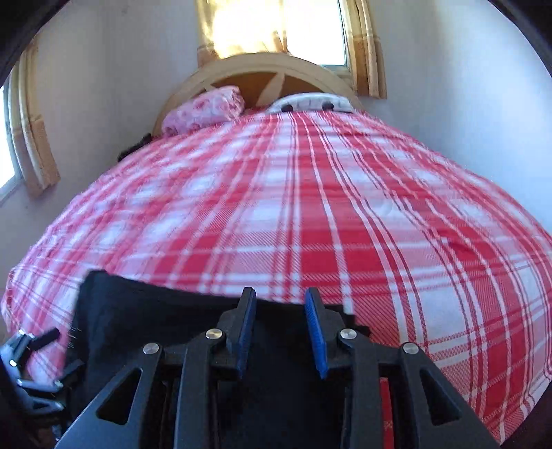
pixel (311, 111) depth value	119.1 centimeters
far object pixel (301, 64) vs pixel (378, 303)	pixel (301, 64)
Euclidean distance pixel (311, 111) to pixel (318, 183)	109.3 centimeters
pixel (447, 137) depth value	118.3 centimeters
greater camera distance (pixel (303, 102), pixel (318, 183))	pixel (303, 102)
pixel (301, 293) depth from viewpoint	16.8 centimeters
